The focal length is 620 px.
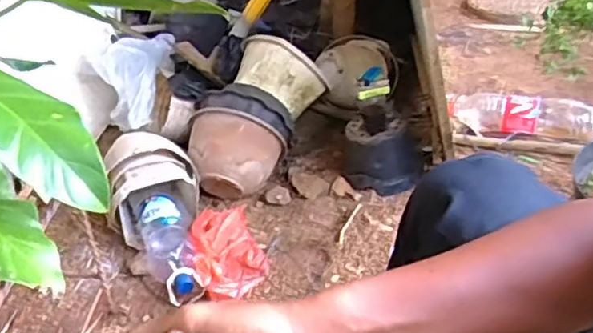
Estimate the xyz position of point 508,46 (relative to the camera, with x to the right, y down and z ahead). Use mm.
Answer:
(585, -330, 1725)

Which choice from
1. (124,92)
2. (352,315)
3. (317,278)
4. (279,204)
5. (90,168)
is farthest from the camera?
(124,92)

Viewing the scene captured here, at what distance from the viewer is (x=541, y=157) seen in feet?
4.46

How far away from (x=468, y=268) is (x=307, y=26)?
4.658 feet

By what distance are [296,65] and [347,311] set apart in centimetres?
103.2

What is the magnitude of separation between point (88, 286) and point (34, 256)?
70.4cm

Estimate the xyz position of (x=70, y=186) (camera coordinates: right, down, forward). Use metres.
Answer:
(-0.184, 0.016, 0.506)

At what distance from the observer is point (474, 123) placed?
4.808 feet

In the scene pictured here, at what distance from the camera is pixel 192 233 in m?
1.19

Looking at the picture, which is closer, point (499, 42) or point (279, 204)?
point (279, 204)

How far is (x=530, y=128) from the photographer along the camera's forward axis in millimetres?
1392

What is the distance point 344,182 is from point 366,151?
0.09 m

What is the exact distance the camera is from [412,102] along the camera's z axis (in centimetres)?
154.0

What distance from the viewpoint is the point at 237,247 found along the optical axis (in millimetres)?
1200

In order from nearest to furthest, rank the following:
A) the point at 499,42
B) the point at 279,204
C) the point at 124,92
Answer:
the point at 279,204, the point at 124,92, the point at 499,42

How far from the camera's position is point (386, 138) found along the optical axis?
1269 millimetres

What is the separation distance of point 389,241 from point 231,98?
0.44 m

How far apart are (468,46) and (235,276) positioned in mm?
1048

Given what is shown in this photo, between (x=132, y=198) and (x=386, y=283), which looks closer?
(x=386, y=283)

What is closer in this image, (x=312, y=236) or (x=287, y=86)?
(x=312, y=236)

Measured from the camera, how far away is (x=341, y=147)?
1508 mm

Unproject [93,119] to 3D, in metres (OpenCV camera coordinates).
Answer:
(-0.510, -0.117, 1.564)

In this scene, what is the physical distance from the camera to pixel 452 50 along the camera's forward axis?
1.79 metres
